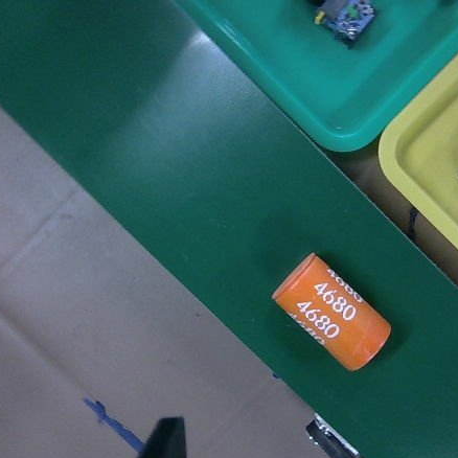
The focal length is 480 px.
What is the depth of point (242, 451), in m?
0.459
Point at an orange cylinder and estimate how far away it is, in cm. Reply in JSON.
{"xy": [328, 308], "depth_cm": 34.3}
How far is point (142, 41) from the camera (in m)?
0.358
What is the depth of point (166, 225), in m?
0.369
